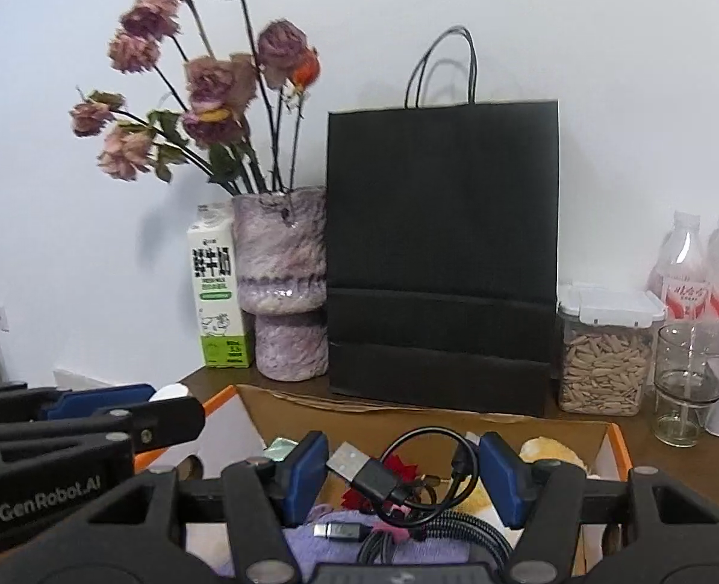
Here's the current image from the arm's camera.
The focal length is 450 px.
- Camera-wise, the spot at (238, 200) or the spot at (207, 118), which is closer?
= spot at (207, 118)
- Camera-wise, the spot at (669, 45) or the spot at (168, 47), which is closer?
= spot at (669, 45)
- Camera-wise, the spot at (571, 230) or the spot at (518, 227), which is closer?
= spot at (518, 227)
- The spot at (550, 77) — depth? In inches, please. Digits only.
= 18.3
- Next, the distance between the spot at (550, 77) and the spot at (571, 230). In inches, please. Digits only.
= 7.6
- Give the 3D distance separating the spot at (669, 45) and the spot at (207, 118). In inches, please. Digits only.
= 21.2
